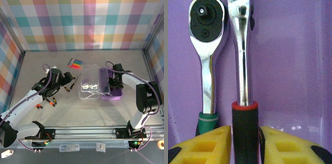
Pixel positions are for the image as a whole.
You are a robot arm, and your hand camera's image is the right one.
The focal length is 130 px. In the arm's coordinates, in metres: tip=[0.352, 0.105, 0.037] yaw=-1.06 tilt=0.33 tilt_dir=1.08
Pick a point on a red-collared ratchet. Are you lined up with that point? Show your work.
Red-collared ratchet: at (244, 85)
Spot straight below the gripper: (245, 133)
Gap right in the image ≈ 0.001 m
Gap up in the image ≈ 0.035 m
Image right, in the arm's axes = (cos(yaw), sin(yaw)) = (cos(-1.06), sin(-1.06)) = (0.489, -0.872)
Image up, in the arm's axes = (-sin(yaw), cos(yaw)) = (0.872, 0.489)
Move = gap right · image right + gap up · image up = 0.001 · (0.489, -0.872) + 0.035 · (0.872, 0.489) = (0.031, 0.016) m
New position = tip + move = (0.352, 0.105) + (0.031, 0.016) = (0.383, 0.121) m
Length of the move = √(0.031² + 0.016²) = 0.035 m
Lined up (within 0.02 m)? 0.035 ≥ 0.02, so no
